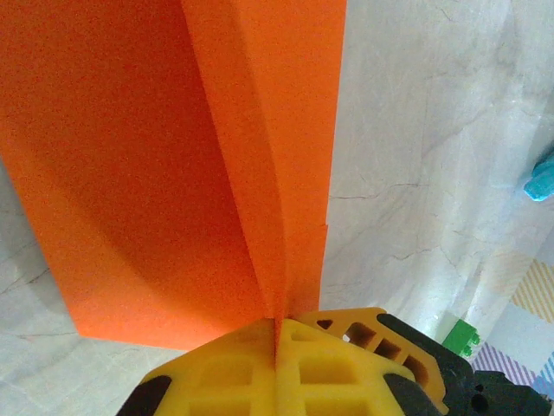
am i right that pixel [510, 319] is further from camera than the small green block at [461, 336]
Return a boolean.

true

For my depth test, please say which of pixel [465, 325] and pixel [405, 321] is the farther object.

pixel [465, 325]

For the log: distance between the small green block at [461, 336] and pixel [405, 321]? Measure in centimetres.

15.6

